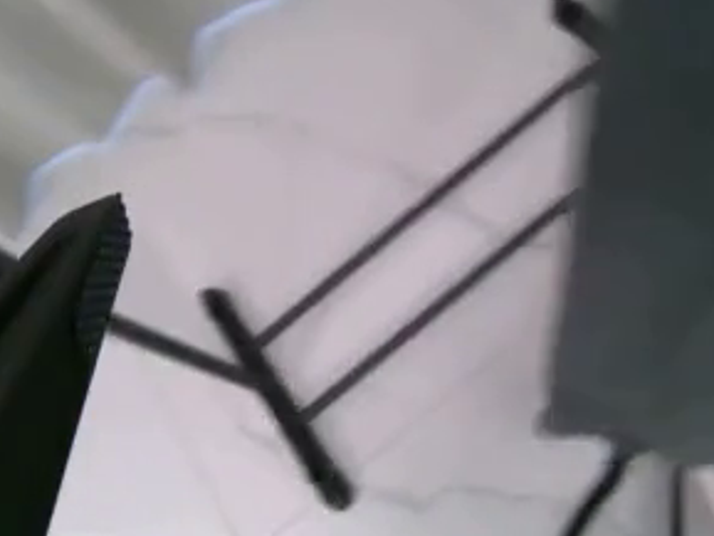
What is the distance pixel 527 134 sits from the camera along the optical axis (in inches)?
46.64

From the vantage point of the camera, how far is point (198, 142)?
141.0cm

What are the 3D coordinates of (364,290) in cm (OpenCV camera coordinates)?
(1.3, 3.3, 119.9)

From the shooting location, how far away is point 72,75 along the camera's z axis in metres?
1.372

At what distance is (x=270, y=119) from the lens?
4.496 ft

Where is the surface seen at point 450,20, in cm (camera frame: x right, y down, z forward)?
(15.6, -40.6, 130.9)

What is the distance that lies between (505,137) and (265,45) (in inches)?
19.33

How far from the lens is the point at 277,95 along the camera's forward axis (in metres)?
1.382

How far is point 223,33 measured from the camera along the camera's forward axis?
1469 millimetres

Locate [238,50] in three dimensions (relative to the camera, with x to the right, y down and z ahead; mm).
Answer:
(-212, -393, 1445)

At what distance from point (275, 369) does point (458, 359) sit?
0.276 metres

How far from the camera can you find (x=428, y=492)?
106.7 centimetres

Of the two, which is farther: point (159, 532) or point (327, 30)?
point (327, 30)

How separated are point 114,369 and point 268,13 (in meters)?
0.682

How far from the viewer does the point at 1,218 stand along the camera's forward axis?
1.433 m

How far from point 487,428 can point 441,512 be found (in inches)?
4.88

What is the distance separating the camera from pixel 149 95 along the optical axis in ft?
4.822

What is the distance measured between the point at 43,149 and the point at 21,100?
14.2 cm

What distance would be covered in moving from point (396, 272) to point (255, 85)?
45.9 centimetres

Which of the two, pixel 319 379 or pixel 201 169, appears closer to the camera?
pixel 319 379

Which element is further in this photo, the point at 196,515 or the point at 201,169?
the point at 201,169
